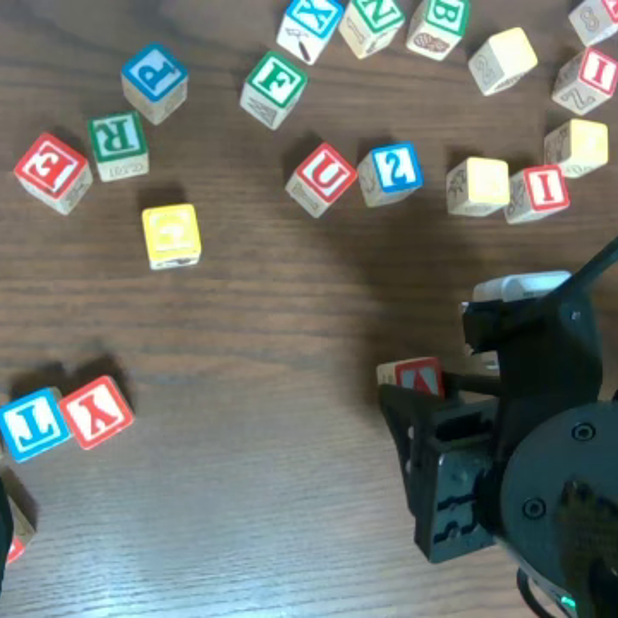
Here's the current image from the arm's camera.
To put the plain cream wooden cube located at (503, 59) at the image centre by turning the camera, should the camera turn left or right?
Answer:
Right
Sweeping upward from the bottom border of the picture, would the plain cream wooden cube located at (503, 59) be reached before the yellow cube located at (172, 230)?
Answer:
No
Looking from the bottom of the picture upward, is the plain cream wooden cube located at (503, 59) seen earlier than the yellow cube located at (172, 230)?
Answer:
No
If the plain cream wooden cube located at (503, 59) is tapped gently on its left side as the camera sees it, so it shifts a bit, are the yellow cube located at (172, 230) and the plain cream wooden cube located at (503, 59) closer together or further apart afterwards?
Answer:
Further apart
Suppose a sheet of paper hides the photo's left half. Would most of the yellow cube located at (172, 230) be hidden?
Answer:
Yes
